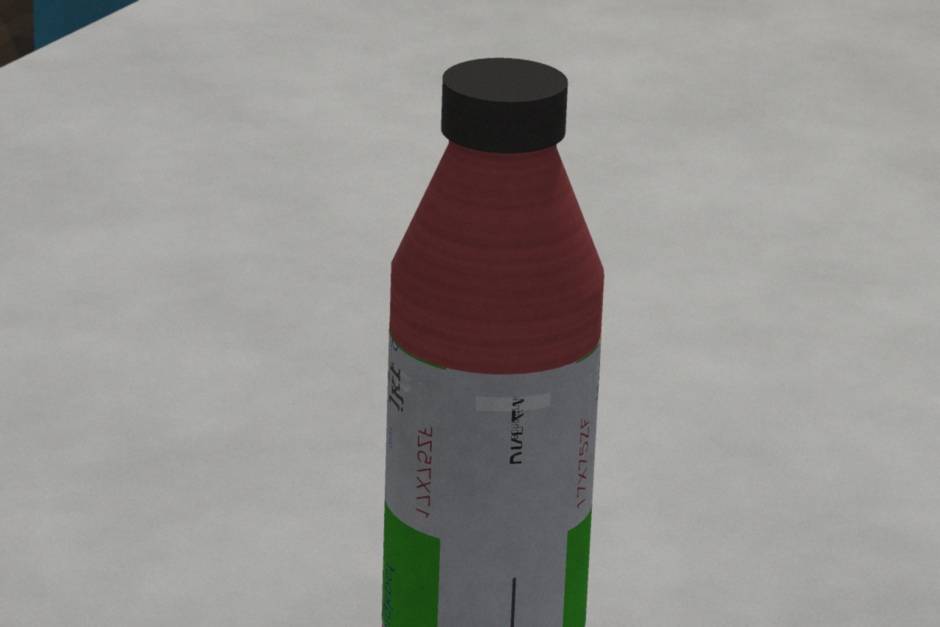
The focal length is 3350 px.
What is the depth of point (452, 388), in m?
0.81
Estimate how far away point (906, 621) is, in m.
0.90
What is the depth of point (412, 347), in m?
0.81
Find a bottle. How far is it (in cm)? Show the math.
Location: (493, 368)
Edges: (388, 340), (600, 347)
Size in pixels = sqrt((600 - 388)**2 + (347 - 340)**2) = 212 px
True size ~ 5.2 cm
Depth = focal length * true size / size in pixels = 3350 * 5.2 / 212 = 82.2 cm
